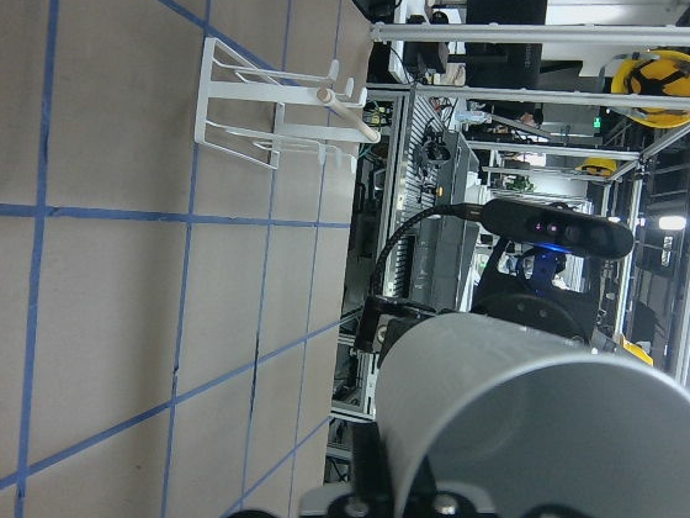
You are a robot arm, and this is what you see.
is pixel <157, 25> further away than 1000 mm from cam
No.

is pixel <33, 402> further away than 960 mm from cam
No.

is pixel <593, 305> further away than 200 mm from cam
Yes.

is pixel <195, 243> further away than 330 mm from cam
Yes.

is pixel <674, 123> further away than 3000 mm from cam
No.

